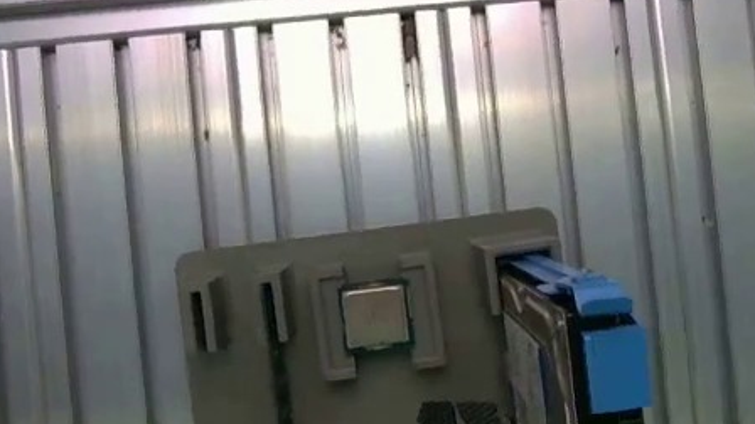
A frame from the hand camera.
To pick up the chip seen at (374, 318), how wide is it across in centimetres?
3.2 centimeters

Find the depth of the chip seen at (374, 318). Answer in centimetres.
34.7 centimeters

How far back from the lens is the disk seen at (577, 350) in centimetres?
21.5 centimeters

